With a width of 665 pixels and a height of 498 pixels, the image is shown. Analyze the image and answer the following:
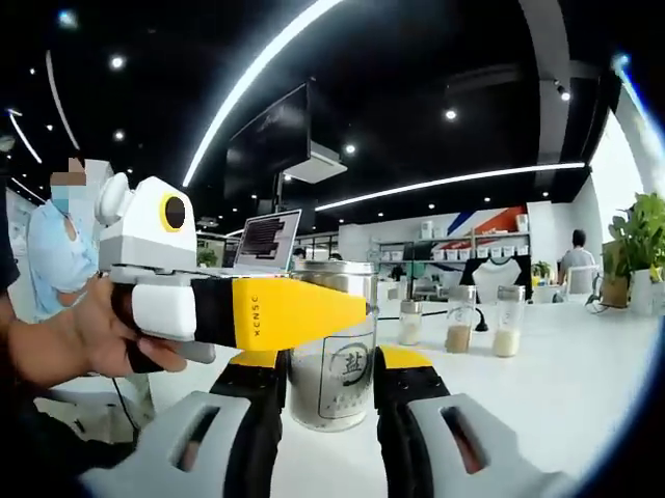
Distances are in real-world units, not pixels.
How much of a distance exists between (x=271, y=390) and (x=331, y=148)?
3.833 meters

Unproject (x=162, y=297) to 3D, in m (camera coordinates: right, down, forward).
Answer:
(-0.062, 0.018, 0.062)

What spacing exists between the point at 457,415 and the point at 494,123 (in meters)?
3.547

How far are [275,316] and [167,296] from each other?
42 millimetres

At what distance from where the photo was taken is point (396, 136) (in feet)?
9.695

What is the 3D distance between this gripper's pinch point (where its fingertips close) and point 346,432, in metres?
0.100

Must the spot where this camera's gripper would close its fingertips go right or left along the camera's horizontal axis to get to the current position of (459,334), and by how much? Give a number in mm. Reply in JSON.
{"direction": "right", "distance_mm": 211}

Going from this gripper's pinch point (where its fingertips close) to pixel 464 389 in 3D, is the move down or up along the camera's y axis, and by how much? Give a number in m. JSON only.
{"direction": "down", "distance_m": 0.113}

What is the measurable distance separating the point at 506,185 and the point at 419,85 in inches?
133.55

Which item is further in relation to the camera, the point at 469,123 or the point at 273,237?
the point at 469,123

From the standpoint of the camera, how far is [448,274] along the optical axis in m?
4.359

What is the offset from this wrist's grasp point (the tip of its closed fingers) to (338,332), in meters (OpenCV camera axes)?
(-0.008, -0.021, -0.043)

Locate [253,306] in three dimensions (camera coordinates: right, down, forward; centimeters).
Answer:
(-2.5, 1.9, 6.7)

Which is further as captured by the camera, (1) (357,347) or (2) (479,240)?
(2) (479,240)

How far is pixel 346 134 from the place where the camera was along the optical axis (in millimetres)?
3050

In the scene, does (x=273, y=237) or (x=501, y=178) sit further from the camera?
(x=501, y=178)

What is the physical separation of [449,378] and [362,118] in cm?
317.9

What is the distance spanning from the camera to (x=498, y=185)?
369.5cm

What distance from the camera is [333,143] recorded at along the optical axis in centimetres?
332.7

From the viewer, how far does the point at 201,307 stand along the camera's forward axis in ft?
0.224

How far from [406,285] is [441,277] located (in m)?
0.978

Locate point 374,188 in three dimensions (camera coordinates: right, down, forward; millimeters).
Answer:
(1002, -1370, 4804)

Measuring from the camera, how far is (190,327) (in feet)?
0.213

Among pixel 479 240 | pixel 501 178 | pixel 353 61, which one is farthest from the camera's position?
pixel 479 240

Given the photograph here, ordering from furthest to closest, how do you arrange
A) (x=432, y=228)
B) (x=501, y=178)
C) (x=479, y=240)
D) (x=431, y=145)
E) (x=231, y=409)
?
(x=432, y=228) > (x=479, y=240) > (x=501, y=178) > (x=431, y=145) > (x=231, y=409)

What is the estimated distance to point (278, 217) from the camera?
835 mm

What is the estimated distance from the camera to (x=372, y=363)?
0.094m
